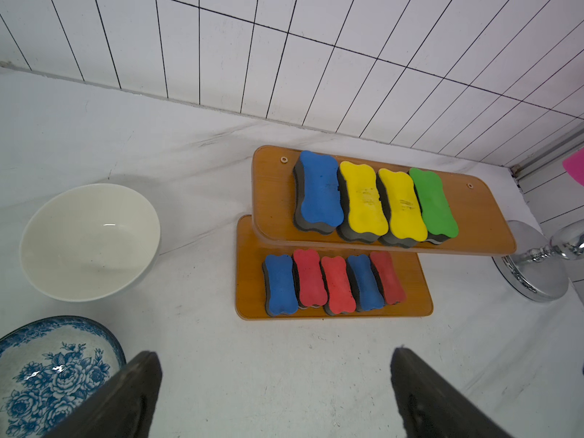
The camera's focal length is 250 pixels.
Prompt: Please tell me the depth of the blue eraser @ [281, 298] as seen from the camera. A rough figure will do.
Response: 29 cm

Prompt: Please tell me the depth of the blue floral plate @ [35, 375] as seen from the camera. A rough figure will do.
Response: 22 cm

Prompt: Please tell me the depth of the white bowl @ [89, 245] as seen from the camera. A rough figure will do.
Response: 29 cm

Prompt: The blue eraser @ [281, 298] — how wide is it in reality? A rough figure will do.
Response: 3 cm

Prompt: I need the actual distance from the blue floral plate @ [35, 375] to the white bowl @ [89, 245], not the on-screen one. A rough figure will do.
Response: 12 cm

